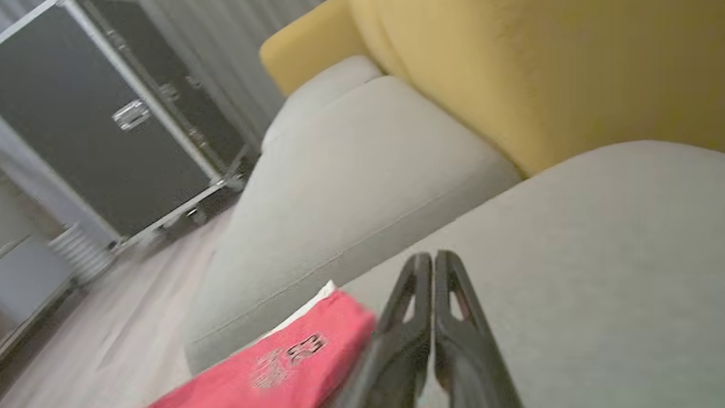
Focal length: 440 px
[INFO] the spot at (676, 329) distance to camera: 0.20 m
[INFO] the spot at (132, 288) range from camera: 2.44 m
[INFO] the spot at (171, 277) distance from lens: 2.22 m
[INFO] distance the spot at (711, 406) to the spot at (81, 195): 2.97 m
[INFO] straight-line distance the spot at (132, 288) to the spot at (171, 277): 0.37 m
